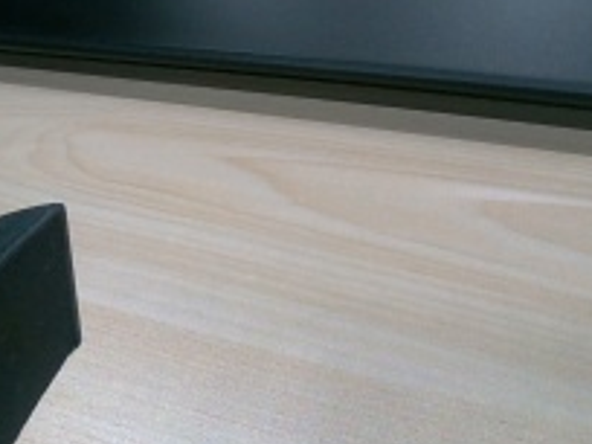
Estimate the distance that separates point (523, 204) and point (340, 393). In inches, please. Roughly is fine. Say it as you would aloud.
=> four inches
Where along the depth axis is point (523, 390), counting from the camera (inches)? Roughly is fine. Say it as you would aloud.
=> six inches
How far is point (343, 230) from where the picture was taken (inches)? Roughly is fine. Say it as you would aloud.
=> eight inches
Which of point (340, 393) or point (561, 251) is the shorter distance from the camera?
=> point (340, 393)
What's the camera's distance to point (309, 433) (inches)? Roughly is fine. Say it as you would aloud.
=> six inches
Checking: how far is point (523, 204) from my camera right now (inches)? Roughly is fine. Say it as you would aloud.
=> eight inches
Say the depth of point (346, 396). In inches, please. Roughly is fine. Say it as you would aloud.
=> six inches
